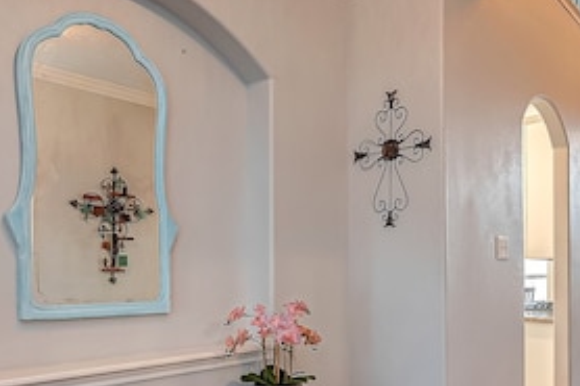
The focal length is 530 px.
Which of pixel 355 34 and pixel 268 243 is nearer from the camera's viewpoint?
pixel 268 243

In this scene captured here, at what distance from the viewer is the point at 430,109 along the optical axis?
2.43m

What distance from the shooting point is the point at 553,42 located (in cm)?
341

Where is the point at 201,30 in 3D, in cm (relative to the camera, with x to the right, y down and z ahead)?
(-33, -65, 241)

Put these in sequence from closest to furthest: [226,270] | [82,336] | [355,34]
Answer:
[82,336] → [226,270] → [355,34]

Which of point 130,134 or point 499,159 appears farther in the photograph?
point 499,159

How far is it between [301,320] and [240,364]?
37 centimetres

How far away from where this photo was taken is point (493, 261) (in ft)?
8.49

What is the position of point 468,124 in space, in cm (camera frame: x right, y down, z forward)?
(89, -33, 254)

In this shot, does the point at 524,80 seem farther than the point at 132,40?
Yes

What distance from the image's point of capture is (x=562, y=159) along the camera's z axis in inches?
137

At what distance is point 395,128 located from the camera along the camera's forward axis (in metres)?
2.56

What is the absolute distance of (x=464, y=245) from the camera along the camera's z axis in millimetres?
2407

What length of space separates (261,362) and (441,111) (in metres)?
1.38

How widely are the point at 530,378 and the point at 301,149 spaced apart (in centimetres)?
260

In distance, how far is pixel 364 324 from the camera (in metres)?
2.54

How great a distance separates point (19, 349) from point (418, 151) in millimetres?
1740

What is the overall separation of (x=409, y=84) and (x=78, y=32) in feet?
4.47

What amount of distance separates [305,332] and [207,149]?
875 mm

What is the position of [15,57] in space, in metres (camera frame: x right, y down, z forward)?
(-0.84, -0.41, 1.93)

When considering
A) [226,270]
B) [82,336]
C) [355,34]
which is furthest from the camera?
[355,34]

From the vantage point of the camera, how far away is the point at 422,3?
8.32 ft

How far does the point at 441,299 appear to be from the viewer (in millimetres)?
2258
